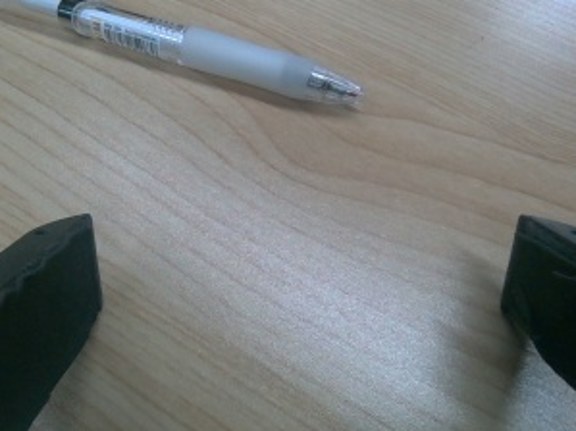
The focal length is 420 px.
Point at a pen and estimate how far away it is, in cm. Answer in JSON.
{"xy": [197, 47], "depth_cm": 12.2}
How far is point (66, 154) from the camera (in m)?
0.116
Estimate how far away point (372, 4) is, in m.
0.143
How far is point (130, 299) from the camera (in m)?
0.098
